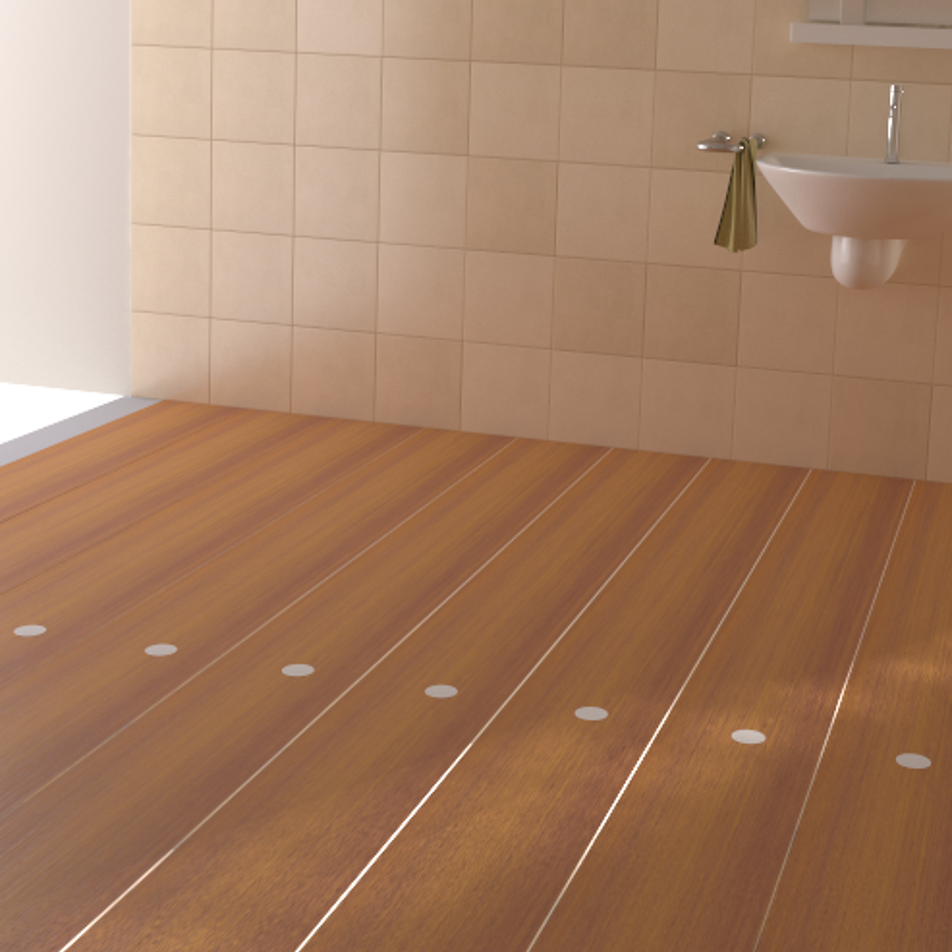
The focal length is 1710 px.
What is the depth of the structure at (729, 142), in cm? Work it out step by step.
Endpoints: (698, 142), (763, 146)
Actual size ≈ 17.1 cm
Size in pixels = √((763 − 698)² + (146 − 142)²) = 65 px
Distance from the camera = focal length × actual size ÷ size in pixels = 1710 × 17.1 ÷ 65 = 449.9 cm
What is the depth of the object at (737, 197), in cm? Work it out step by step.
Endpoints: (743, 139), (742, 251)
Actual size ≈ 29.2 cm
Size in pixels = √((743 − 742)² + (251 − 139)²) = 112 px
Distance from the camera = focal length × actual size ÷ size in pixels = 1710 × 29.2 ÷ 112 = 445.8 cm
